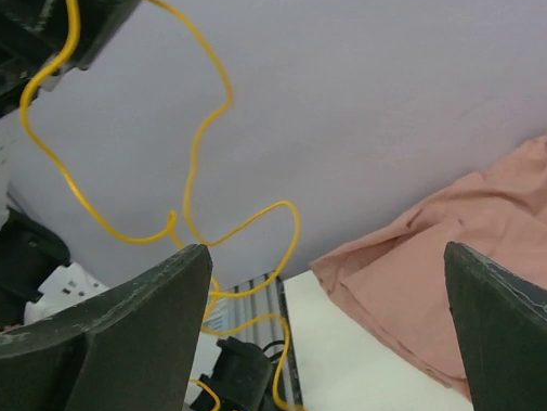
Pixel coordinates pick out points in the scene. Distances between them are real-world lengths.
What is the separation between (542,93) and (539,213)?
0.214m

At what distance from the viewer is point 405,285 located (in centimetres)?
67.4

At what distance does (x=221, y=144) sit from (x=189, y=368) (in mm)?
626

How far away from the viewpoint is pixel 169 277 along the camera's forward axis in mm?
116

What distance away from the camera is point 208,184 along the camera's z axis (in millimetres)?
774

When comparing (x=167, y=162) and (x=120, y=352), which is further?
(x=167, y=162)

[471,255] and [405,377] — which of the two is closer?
[471,255]

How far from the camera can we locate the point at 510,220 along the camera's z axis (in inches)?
26.10

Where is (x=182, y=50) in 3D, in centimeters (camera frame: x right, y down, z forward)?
(-12.5, -21.6, 66.8)

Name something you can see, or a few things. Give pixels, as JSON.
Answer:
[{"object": "yellow cable", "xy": [197, 142]}]

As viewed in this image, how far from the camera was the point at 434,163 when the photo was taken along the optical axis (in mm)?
785

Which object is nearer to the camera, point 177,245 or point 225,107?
point 225,107

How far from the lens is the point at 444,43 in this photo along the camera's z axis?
0.685m

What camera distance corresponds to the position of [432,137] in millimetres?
761

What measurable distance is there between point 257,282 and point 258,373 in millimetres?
337

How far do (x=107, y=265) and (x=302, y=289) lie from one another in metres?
0.335

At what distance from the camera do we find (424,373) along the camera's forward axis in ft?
1.855

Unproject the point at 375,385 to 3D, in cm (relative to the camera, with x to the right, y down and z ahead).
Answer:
(13.0, 22.8, 58.5)
